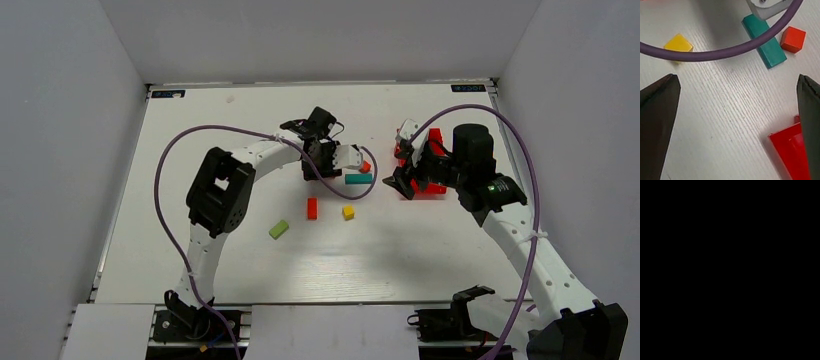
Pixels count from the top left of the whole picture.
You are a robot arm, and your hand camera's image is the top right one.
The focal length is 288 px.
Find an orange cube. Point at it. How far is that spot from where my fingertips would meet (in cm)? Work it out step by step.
Where the fingertips would meet: pixel (737, 82), depth ≈ 14.9 cm
Orange cube: pixel (793, 39), depth ≈ 37.1 cm
Forward = object depth - fingertip depth = 37.1 - 14.9 = 22.2 cm
Right of the fingertips ≈ 6.2 cm
Down from the fingertips ≈ -3.1 cm
Total distance = √(forward² + right² + down²) = √(22.2² + 6.2² + (-3.1)²) = 23.3 cm
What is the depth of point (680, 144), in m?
0.334
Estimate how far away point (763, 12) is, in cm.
26.2
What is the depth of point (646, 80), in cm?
34.4
